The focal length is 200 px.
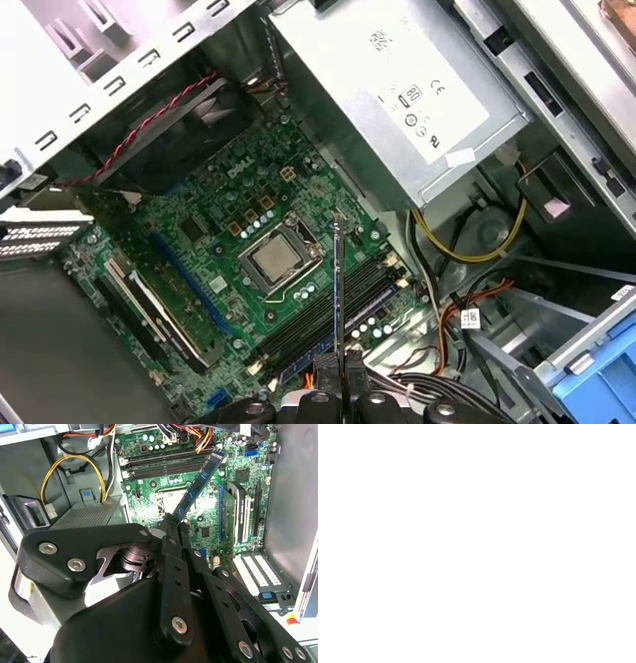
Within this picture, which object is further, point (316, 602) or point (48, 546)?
point (316, 602)

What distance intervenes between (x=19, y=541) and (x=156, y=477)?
0.213 meters

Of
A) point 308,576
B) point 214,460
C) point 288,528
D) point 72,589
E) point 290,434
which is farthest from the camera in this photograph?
point 288,528

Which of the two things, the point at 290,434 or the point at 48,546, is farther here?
the point at 290,434

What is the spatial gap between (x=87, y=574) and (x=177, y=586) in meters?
0.035

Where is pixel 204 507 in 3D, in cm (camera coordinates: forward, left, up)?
(35.0, -8.3, 6.2)

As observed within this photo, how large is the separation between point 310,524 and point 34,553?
302 millimetres

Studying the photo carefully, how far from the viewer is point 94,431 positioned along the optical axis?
266 millimetres

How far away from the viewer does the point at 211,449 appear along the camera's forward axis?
0.293 meters

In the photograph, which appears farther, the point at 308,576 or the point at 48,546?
the point at 308,576

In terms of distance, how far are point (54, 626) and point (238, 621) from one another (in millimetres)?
68

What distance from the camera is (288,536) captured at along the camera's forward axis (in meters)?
0.302

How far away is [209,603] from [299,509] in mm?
262

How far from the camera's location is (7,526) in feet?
0.669

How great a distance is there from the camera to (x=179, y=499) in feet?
1.109

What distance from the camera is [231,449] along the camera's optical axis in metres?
0.300

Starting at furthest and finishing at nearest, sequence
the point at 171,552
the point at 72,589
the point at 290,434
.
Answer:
1. the point at 290,434
2. the point at 171,552
3. the point at 72,589

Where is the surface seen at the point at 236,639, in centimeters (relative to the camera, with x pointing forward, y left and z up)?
(6.8, -2.7, -3.3)

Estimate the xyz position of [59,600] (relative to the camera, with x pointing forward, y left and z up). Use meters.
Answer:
(0.069, 0.035, -0.020)

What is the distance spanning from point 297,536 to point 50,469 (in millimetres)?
360

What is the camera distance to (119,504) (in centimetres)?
32.7

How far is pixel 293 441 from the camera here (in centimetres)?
25.9

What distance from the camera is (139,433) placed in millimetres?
291
